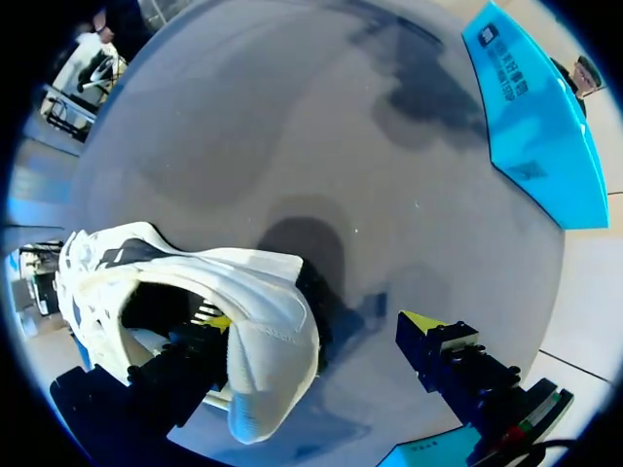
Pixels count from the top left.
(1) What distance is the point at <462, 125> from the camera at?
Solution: 0.174 metres
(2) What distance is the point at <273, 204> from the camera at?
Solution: 0.159 metres
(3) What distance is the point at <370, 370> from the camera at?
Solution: 0.166 metres
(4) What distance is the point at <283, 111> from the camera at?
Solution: 0.158 metres
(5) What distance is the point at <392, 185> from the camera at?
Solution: 0.166 metres
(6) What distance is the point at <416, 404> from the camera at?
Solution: 0.171 metres
